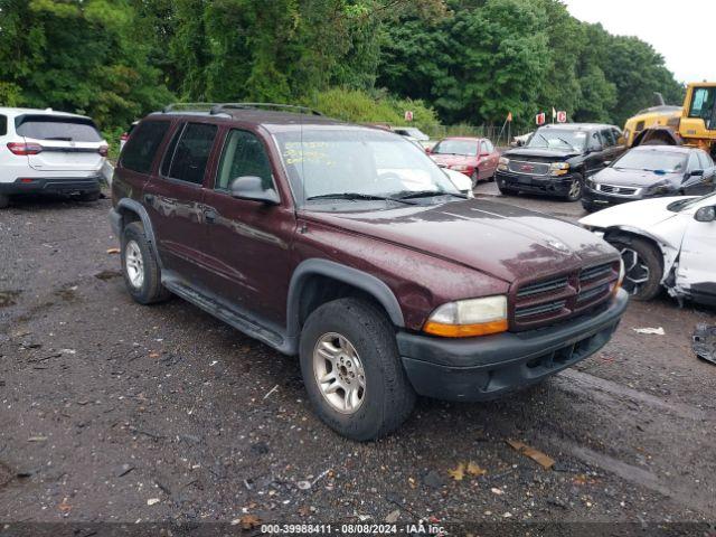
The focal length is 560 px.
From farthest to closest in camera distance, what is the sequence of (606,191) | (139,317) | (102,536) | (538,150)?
1. (538,150)
2. (606,191)
3. (139,317)
4. (102,536)

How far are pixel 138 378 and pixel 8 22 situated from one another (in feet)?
49.5

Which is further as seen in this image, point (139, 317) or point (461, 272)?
point (139, 317)

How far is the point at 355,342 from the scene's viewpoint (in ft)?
10.4

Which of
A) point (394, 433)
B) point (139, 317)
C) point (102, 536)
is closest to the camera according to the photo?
point (102, 536)

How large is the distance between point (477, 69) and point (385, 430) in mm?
45233

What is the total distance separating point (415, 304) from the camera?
2902 millimetres

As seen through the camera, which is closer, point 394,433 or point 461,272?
point 461,272

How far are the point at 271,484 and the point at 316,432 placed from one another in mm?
540

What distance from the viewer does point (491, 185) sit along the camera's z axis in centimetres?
1797

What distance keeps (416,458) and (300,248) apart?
145cm

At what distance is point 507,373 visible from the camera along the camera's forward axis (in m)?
2.98

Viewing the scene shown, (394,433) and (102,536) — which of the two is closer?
(102,536)

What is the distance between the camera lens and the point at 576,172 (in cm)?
1402

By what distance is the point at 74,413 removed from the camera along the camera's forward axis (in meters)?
3.67

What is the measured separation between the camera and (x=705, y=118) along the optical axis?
53.3ft

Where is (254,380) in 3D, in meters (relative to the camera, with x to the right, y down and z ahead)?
(-0.77, 0.83, 4.16)

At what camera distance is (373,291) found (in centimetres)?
305

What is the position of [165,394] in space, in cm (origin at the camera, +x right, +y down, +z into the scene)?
(-136, 89, 395)

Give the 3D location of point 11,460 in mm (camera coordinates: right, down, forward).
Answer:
(-1965, 1089, 3178)

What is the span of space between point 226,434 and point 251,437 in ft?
0.54

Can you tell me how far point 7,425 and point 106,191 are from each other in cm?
1033

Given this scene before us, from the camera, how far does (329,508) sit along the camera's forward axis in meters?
2.87
